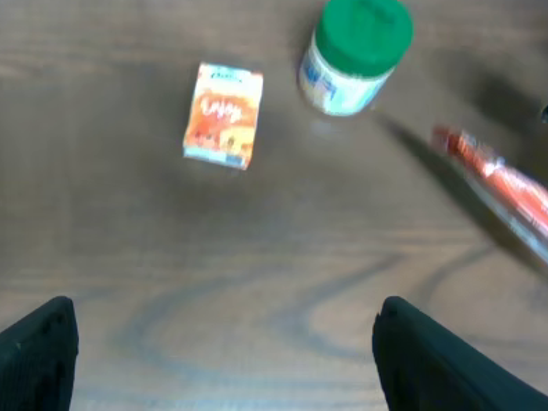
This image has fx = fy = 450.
- Estimate the left/right move needed to align the gripper with the green-lidded jar. [inches]
- Right: 3.8 inches.
